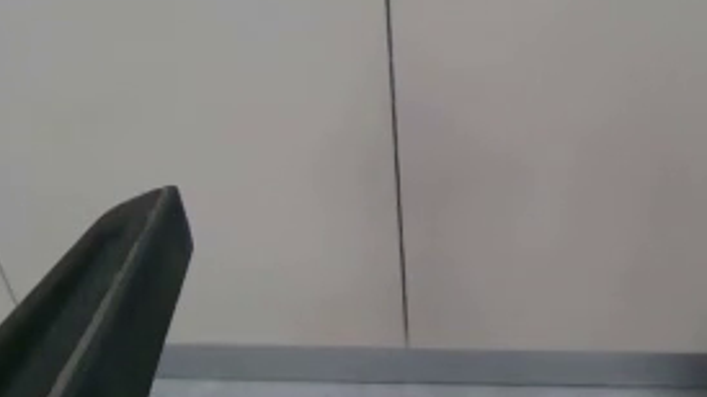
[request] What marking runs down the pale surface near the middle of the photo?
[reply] A thin dark line
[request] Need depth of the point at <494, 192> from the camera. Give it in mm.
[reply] Roughly 763 mm from the viewpoint.
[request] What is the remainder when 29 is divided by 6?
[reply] The remainder is 5
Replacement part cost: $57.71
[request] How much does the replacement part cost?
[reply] $57.71
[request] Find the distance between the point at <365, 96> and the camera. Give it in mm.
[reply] Somewhere near 721 mm.
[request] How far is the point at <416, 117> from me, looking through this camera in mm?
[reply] 727 mm or so.
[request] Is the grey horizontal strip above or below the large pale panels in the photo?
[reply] The grey strip is below the large pale panels.
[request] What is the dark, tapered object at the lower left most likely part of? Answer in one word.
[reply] Gripper
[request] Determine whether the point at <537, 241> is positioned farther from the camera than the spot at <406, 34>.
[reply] Yes.
